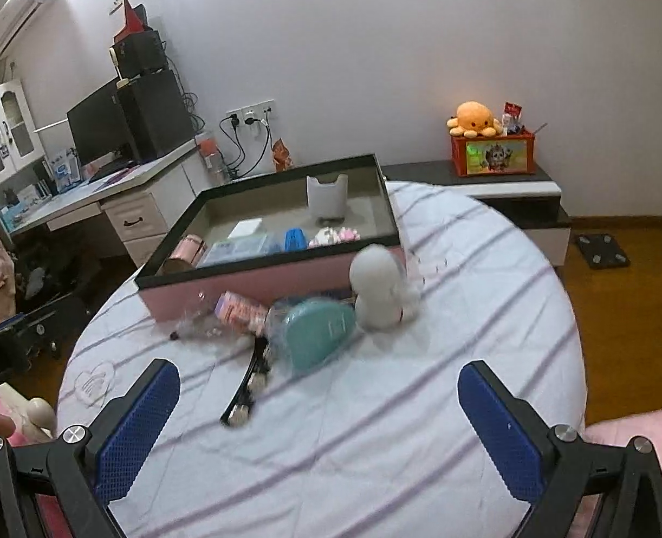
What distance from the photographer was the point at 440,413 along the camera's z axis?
197mm

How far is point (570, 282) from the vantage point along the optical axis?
1134mm

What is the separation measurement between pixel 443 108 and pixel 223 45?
100.2cm

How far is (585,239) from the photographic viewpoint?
1.298 m

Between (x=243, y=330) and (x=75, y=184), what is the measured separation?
2.226 m

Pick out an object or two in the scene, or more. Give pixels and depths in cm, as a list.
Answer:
- white figurine (377,296): 24.7 cm
- teal case (318,334): 25.0 cm

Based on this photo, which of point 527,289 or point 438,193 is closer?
point 527,289

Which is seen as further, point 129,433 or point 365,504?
point 365,504

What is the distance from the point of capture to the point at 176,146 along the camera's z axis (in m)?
1.298

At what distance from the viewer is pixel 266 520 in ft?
0.515

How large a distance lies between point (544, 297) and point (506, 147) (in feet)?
3.499

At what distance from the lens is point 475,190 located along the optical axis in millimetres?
1076

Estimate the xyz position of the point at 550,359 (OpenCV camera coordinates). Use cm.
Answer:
(16.3, 6.6, 20.3)

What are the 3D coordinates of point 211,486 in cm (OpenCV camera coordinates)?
(-7.9, 14.7, 18.1)

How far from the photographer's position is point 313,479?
178 millimetres

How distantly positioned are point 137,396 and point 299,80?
1.459m

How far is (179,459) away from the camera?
0.655 ft

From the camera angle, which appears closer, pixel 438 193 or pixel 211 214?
pixel 438 193
